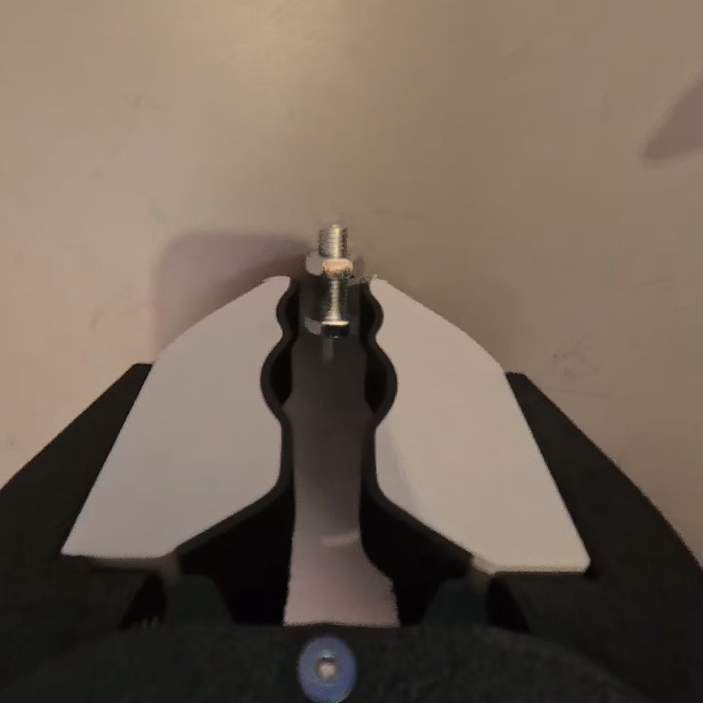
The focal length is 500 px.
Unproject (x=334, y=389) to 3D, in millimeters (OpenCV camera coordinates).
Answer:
(-6, 12, 159)

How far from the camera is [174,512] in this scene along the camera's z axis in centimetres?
6.9

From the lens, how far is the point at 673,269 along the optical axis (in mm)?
163

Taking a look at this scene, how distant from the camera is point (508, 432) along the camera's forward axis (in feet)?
0.27

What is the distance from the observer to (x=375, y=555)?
7.9 cm

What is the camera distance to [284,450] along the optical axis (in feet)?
0.26

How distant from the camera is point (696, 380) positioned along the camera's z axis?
18.1cm

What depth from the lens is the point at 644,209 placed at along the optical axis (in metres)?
0.15

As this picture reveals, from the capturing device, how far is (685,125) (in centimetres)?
14.6

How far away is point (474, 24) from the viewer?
127 mm
